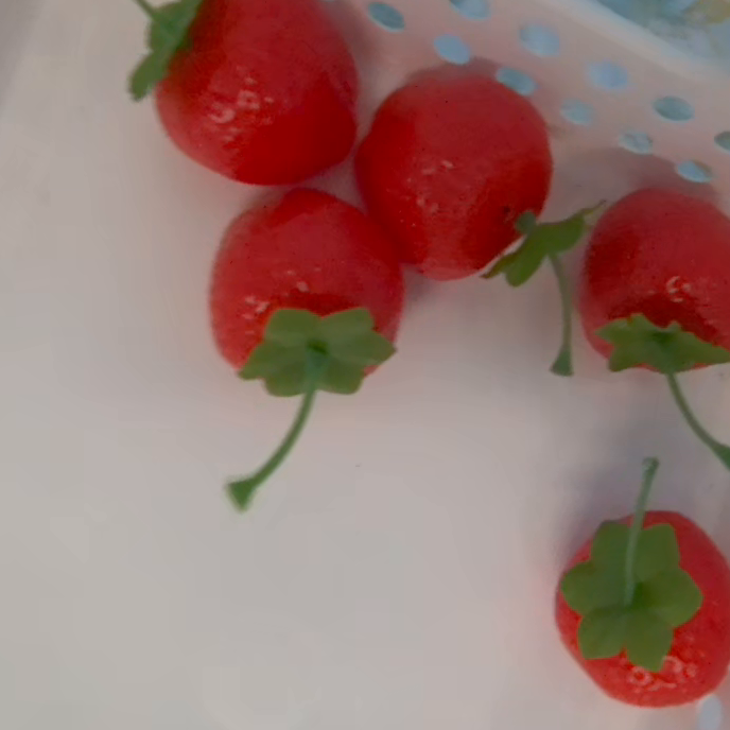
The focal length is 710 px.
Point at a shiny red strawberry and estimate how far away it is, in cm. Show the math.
Pixel: (456, 148)
Opposite edges: (389, 233), (520, 96)
Size in the image = sqrt((520 - 389)^2 + (233 - 96)^2) = 190 px
Real size ≈ 3.6 cm
Distance from the camera = focal length * real size / size in the image = 710 * 3.6 / 190 = 13.5 cm
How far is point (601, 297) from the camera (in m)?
0.15
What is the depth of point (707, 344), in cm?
14.3
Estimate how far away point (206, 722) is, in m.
0.16
